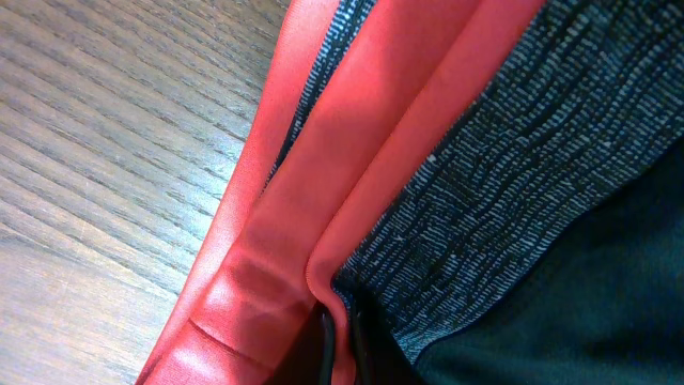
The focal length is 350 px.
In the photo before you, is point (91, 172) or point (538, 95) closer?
point (538, 95)

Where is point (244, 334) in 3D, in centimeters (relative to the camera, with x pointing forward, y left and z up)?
(9.6, 2.8, -3.9)

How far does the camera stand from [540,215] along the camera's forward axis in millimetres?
84

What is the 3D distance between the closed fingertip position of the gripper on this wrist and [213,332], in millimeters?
37

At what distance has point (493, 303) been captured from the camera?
3.68 inches

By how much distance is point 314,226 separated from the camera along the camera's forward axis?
0.085m

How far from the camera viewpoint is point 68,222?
0.100 meters

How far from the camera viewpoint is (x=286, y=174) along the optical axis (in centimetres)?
8.2

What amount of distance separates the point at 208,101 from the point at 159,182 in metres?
0.027

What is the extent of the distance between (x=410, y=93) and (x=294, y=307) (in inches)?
2.41

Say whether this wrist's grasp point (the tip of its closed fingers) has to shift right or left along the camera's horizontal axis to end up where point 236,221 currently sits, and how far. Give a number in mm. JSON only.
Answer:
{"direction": "left", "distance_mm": 27}

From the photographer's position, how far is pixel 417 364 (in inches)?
3.97

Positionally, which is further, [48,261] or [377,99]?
[48,261]

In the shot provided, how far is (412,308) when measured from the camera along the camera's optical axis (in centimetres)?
9.1

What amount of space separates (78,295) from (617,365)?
0.522 feet

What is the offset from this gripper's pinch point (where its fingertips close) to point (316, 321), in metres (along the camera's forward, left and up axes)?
(-0.019, 0.005, 0.006)

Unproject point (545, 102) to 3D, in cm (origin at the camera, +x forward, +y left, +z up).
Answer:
(7.4, -4.3, 2.0)

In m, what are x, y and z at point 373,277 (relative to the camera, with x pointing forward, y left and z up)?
(0.087, -0.007, -0.021)

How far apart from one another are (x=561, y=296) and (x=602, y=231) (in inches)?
0.78

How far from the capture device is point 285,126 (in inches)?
3.19

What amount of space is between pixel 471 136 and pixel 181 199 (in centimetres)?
7.8

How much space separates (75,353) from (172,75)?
0.102m

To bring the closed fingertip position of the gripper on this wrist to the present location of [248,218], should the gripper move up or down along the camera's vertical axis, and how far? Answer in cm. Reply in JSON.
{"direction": "up", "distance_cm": 2.7}

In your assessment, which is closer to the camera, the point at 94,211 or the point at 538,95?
the point at 538,95

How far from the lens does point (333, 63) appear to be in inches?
2.96
